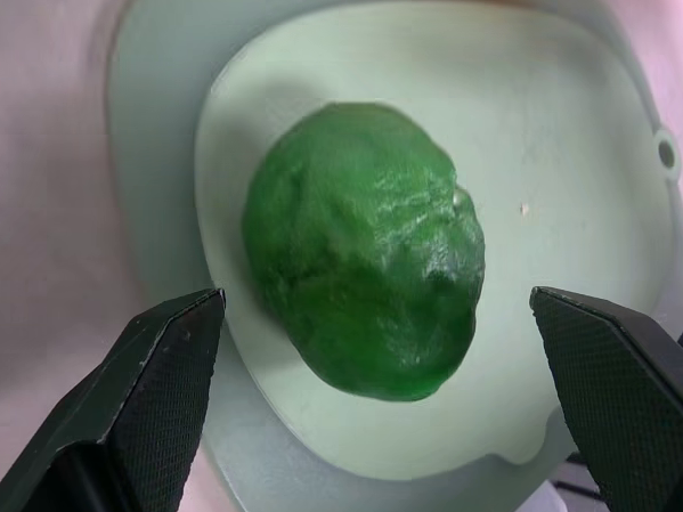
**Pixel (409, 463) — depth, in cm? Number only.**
14.9

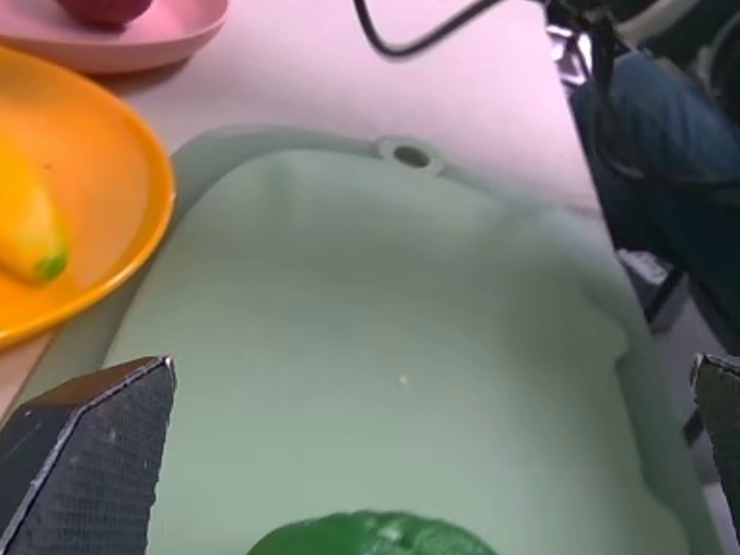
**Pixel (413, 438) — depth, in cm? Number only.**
23.4

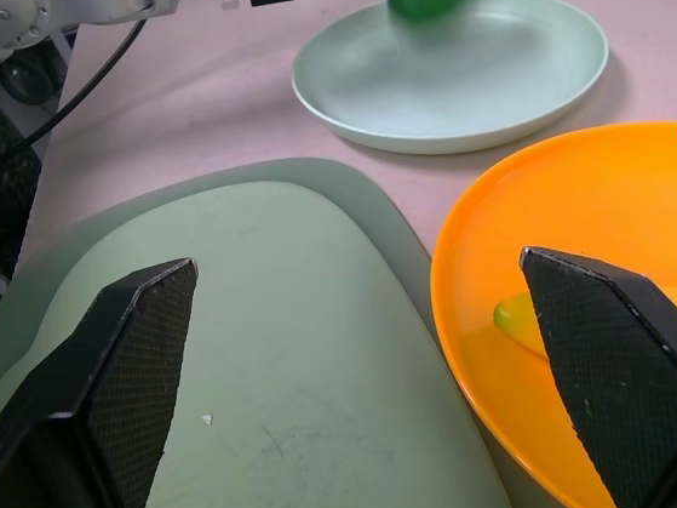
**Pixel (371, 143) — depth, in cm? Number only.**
26.8

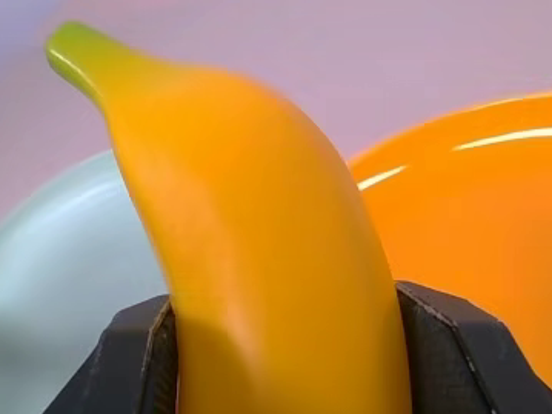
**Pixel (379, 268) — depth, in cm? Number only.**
9.1

